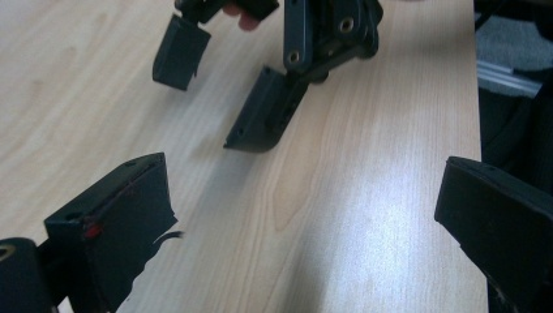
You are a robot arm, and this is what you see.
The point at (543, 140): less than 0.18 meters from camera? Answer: No.
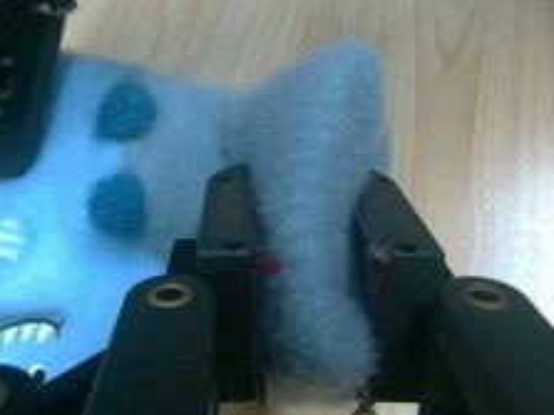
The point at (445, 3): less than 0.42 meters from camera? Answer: Yes.
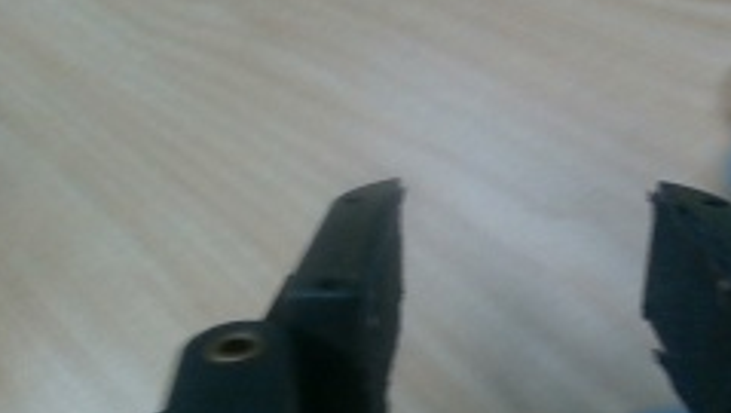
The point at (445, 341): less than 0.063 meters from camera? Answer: No.
